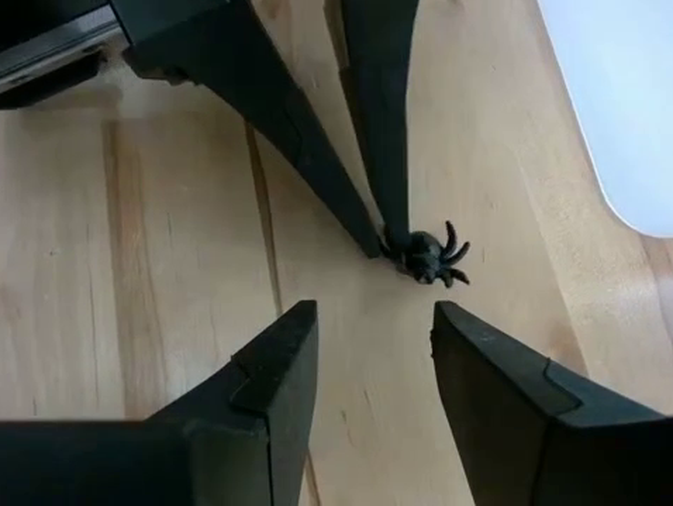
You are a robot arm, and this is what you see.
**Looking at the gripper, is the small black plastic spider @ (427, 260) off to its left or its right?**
Confirmed: right.

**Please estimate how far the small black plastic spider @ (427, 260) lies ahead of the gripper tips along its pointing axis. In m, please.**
Roughly 0.028 meters ahead of the tips.

